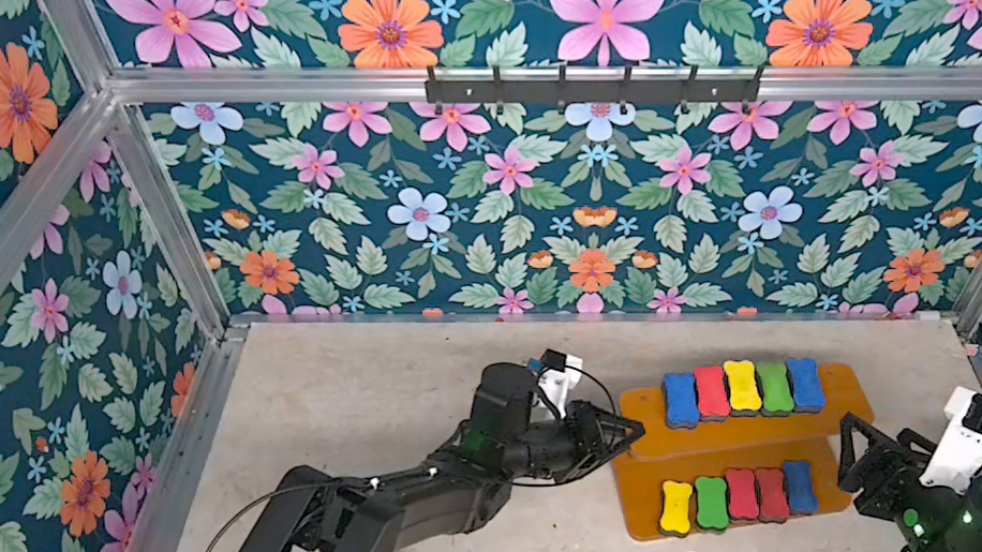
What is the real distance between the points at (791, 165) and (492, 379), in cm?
56.5
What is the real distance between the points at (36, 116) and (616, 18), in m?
0.654
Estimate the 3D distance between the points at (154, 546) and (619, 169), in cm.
79.1
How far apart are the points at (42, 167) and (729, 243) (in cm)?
87.5
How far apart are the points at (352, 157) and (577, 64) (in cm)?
32.4
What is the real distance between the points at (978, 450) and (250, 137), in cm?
91.8
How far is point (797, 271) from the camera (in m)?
1.205
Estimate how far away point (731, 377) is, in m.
0.936
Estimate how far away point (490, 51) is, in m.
0.943
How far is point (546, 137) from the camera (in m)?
1.037
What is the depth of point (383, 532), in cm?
54.2
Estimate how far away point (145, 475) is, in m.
1.084
